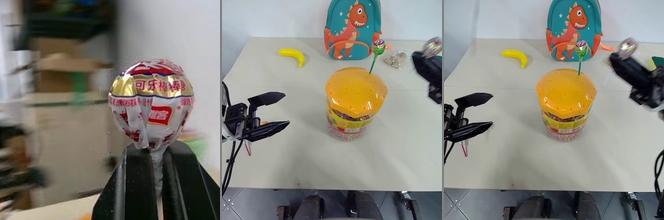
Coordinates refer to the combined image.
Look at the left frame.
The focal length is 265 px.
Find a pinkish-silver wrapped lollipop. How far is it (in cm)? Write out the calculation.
Location: (153, 108)
Endpoints: (130, 139), (194, 102)
Apparent size = sqrt((194 - 130)^2 + (139 - 102)^2) = 74 px
Physical size: about 2.3 cm
Distance = focal length * physical size / apparent size = 265 * 2.3 / 74 = 8.2 cm
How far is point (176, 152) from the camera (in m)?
0.08
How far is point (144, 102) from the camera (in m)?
0.08
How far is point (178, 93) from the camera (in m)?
0.08
